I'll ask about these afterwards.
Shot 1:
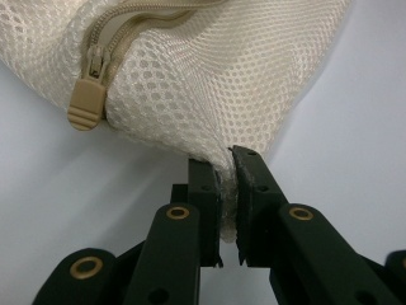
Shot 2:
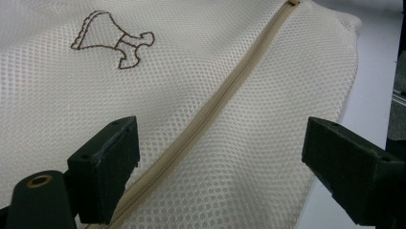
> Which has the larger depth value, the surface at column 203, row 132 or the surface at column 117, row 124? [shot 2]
surface at column 203, row 132
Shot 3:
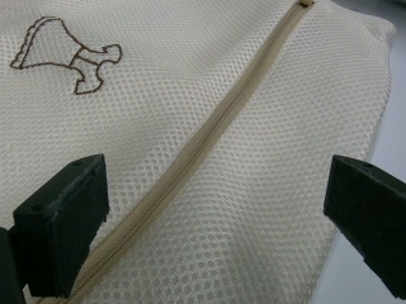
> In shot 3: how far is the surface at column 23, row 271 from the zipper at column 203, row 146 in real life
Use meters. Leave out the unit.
0.114
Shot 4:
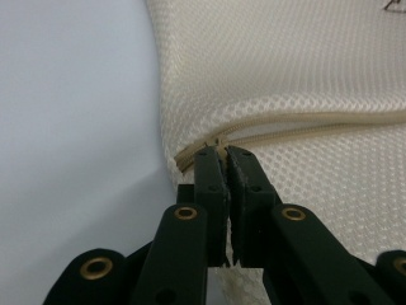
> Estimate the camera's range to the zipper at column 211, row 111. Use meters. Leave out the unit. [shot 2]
0.164
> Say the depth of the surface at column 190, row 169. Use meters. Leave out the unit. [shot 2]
0.139
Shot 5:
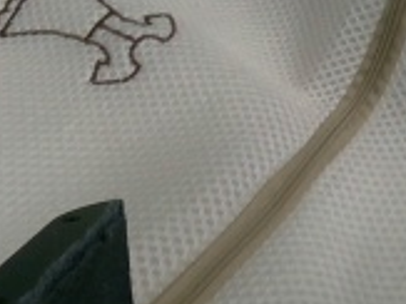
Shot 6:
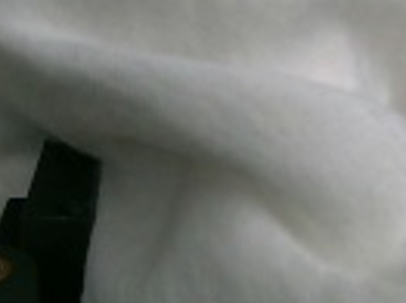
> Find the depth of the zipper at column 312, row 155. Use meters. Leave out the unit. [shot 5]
0.195
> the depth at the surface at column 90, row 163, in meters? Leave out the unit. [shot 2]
0.063
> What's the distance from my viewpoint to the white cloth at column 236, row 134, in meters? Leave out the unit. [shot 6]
0.071
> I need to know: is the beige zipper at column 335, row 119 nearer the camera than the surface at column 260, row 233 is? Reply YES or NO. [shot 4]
NO
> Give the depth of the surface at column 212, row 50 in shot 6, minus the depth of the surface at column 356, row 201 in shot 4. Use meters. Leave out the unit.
-0.032
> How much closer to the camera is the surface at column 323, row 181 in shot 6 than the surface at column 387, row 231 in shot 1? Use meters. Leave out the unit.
0.073
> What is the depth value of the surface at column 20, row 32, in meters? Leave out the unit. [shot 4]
0.171
